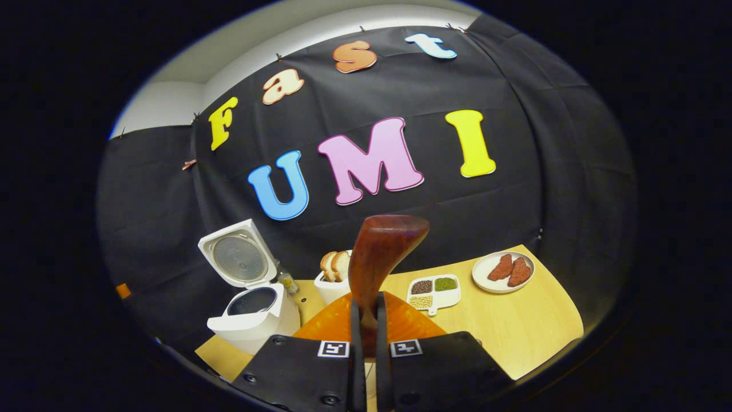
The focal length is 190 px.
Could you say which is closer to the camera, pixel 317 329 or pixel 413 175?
pixel 317 329

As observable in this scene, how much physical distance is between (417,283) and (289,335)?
0.42 metres

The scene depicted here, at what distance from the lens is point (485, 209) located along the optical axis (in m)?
0.62

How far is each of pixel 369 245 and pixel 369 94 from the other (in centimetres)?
75.9

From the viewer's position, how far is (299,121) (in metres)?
0.68

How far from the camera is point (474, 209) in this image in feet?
2.08

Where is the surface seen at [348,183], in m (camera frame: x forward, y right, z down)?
(0.715, -0.073, -0.115)

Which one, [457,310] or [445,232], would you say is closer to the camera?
[457,310]

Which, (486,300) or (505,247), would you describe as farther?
(505,247)

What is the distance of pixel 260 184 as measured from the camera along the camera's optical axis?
2.526 feet

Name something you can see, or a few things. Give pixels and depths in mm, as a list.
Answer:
- white toaster [333, 288]: 439 mm
- cooker [255, 315]: 297 mm
- small bottle [286, 281]: 658 mm
- wooden spoon [384, 249]: 89 mm

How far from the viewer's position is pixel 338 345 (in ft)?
0.20

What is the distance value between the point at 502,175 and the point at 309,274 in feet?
3.38

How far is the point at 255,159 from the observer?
74.6 centimetres

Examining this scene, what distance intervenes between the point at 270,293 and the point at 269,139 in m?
0.73

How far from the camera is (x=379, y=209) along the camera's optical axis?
71.2cm

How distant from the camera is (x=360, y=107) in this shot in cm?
63.1

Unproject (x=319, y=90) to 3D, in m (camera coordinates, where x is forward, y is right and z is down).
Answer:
(0.634, -0.213, -0.598)
